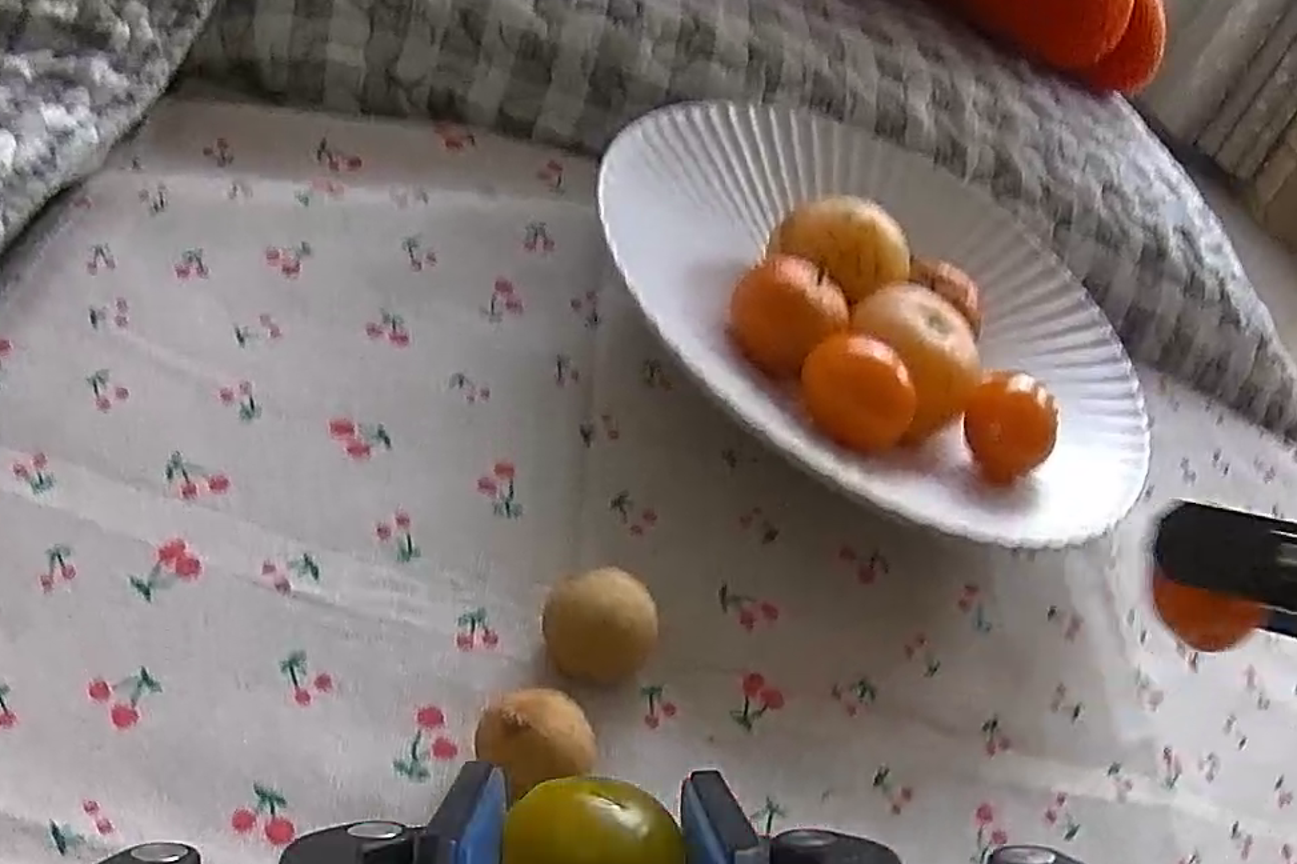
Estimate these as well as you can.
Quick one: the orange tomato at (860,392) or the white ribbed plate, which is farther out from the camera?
The white ribbed plate
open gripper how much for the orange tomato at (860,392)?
About 3.6cm
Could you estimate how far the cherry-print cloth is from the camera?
About 23.9cm
